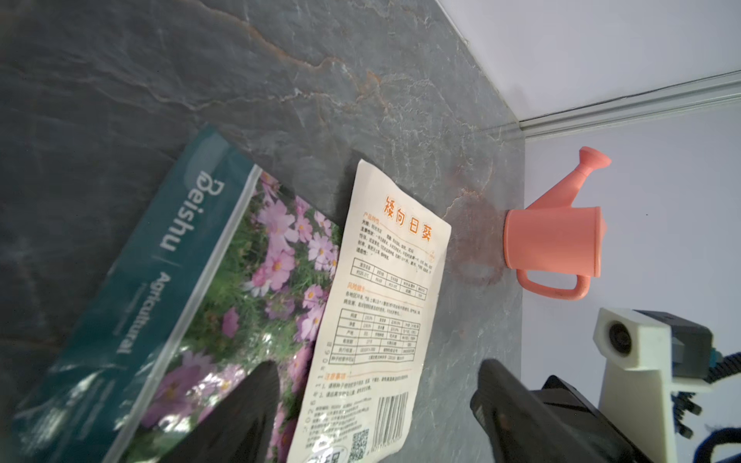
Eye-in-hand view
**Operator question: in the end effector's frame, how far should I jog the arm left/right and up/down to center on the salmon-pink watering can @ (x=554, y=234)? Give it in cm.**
26.1cm right / 8.9cm down

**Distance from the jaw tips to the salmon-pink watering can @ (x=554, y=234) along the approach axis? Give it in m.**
0.270m

